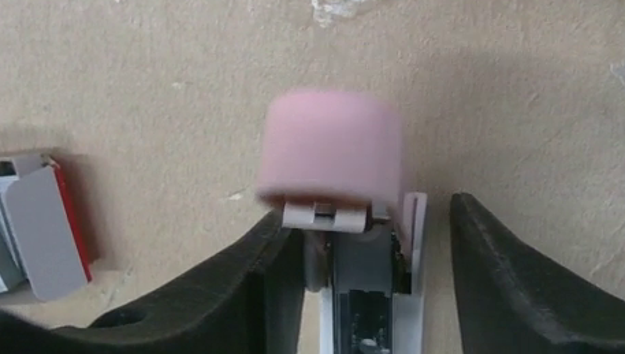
Query: Report the depth value at pixel (506, 351). (Unit: mm) Leave out the unit.
Result: 88
Query: In this image, is pixel (469, 200) over 80 mm away from the camera? Yes or no?
Result: Yes
Query: What's the range from the camera to pixel (305, 316)? (Unit: mm) Leave out the unit.
Result: 171
Query: Straight-line distance, pixel (469, 200) to pixel (305, 316)? (Unit: mm) Leave out the unit.
Result: 62
Query: How far from the camera would you say pixel (216, 175) is? (Unit: mm) Leave out the unit.
Result: 164
Query: Is the separation between pixel (513, 198) and the camera under 90 mm? Yes or no?
Result: No
